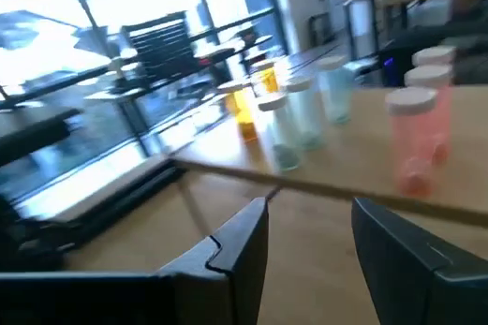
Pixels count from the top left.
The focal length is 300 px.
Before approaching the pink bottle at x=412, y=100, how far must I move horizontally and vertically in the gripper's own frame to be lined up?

2.3in to the right, 1.0in up

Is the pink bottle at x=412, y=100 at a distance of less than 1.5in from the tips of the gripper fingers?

no

